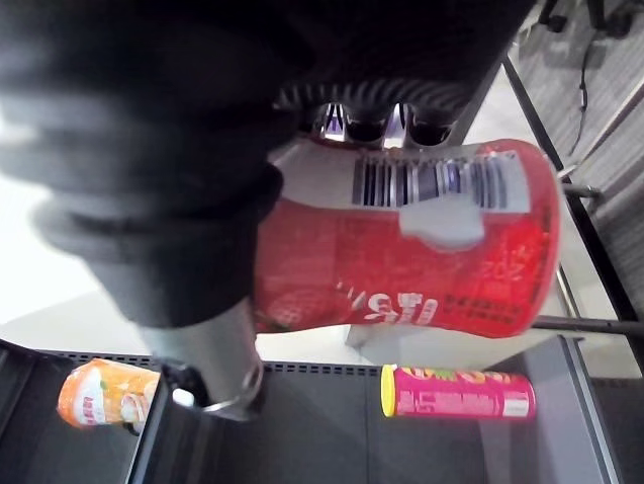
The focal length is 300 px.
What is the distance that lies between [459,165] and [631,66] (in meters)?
1.106

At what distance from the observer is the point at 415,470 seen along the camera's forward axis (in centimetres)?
54.5

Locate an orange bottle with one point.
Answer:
(99, 394)

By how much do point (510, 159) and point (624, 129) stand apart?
3.419 feet

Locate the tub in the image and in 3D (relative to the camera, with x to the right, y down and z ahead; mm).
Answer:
(404, 243), at (22, 0, 83)

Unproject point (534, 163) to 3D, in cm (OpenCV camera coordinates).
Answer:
(5.4, -2.0, 8.1)

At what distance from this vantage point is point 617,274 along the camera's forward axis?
2.557ft

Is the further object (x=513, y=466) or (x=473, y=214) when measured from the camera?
(x=513, y=466)

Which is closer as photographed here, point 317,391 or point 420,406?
point 420,406

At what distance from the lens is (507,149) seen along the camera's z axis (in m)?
0.084

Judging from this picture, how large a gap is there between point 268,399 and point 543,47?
1368 millimetres

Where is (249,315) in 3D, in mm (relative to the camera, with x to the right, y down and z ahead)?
(-18, 18, 73)

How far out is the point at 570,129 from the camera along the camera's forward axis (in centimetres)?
95.4

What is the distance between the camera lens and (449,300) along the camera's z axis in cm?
8.7

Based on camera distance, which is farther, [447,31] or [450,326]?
[450,326]

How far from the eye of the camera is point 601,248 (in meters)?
0.825

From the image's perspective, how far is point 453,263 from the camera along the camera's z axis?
0.083 m

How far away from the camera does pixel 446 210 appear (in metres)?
0.081

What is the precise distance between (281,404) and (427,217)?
0.624 meters
